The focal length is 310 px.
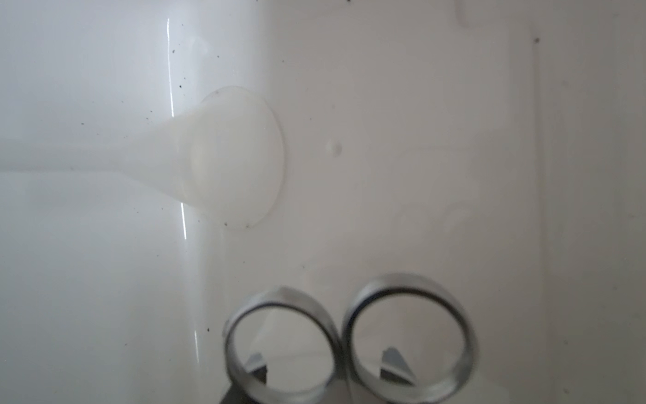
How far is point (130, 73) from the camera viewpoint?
0.145 meters

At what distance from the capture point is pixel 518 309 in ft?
0.334

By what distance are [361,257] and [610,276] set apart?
78 millimetres

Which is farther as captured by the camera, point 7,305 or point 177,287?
point 177,287

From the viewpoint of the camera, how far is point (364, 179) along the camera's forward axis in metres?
0.122

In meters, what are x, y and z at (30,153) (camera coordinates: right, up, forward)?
(-0.112, 0.017, 0.118)

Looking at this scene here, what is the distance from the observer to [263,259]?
0.497ft

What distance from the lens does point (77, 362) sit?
0.129 m

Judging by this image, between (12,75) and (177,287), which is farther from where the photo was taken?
(177,287)

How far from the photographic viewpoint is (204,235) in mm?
166

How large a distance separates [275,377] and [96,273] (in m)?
0.092

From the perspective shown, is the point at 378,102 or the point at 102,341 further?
the point at 102,341

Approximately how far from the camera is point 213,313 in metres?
0.170

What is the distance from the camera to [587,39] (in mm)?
86

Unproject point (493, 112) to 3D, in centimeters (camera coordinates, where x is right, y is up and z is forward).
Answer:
(5.5, 2.7, 9.9)

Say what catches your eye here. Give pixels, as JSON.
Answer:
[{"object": "scissors", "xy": [341, 370]}]

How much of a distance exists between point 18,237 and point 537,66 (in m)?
0.186

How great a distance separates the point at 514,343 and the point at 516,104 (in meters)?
0.072
